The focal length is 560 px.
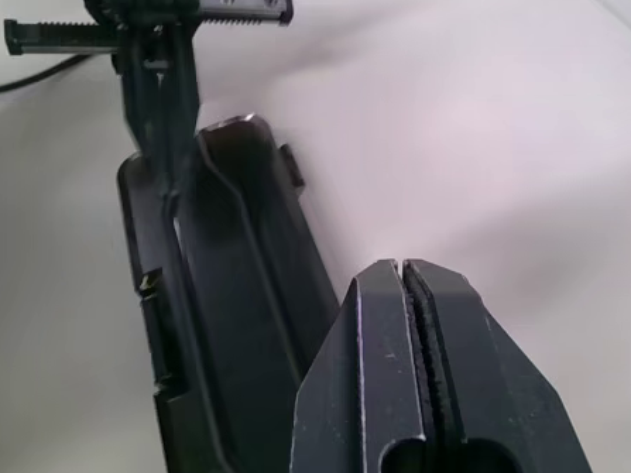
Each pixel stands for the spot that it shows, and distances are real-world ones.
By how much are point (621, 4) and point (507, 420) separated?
35.9cm

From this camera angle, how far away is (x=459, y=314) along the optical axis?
0.073 meters

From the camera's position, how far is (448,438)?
0.060m

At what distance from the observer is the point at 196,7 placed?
241mm

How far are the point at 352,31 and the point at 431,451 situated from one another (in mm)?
321

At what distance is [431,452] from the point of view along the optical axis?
0.197 ft

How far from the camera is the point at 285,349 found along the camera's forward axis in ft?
0.751

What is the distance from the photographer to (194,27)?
251mm

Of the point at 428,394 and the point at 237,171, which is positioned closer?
the point at 428,394

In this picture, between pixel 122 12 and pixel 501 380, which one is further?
pixel 122 12

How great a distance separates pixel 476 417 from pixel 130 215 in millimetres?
241

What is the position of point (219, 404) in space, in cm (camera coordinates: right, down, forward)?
(-3.8, 6.6, 22.0)

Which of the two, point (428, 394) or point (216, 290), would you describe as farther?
point (216, 290)

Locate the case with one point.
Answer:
[233, 367]

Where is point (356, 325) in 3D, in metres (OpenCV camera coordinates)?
(0.005, 0.012, 0.073)

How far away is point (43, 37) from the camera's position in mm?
259

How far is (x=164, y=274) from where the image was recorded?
253 mm

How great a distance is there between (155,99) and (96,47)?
5.4 cm
